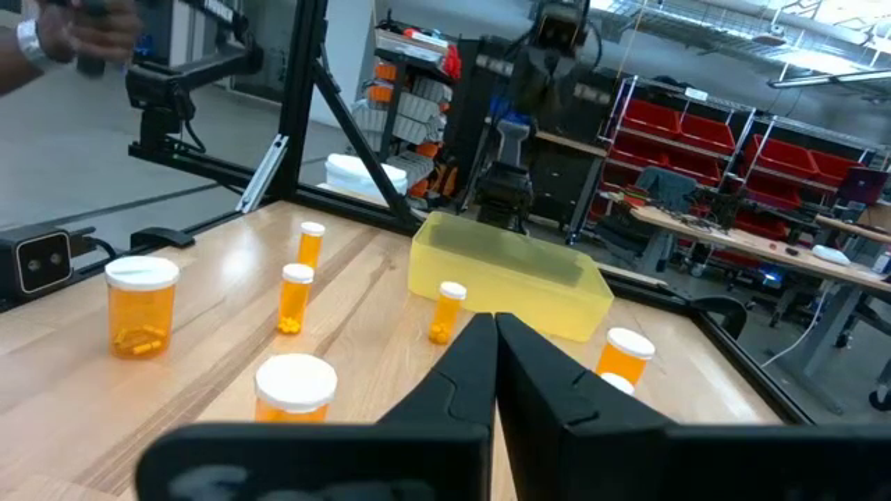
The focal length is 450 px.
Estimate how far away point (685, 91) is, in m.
4.230
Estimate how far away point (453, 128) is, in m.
3.838
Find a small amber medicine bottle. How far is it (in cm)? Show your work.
Location: (453, 291)
Edge pixels: (441, 343), (455, 283)
Size in the image = √((455 - 441)² + (343 - 283)²) = 62 px
Real size ≈ 6.5 cm
Depth = focal length · real size / size in the image = 450 · 6.5 / 62 = 47.2 cm
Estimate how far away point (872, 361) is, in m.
3.438
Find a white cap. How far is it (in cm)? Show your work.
Location: (295, 380)
Edge pixels: (255, 383), (336, 383)
Size in the image = 336 - 255 = 81 px
Real size ≈ 4.4 cm
Depth = focal length · real size / size in the image = 450 · 4.4 / 81 = 24.4 cm
